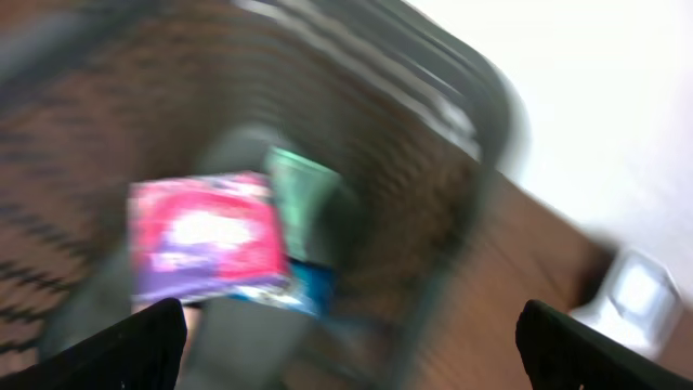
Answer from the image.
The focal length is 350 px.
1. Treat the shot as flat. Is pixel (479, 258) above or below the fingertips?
Above
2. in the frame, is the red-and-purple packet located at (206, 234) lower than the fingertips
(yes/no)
No
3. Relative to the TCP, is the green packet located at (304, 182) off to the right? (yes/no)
No
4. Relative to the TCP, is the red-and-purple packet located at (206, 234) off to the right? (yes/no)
No
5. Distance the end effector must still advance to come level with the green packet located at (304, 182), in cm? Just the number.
34.2
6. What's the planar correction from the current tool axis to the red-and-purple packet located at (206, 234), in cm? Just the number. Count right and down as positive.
-13.9, 11.2
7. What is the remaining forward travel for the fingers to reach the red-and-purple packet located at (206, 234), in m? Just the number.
0.219
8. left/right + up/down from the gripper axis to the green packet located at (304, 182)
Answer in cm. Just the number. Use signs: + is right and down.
-5.8, 11.1
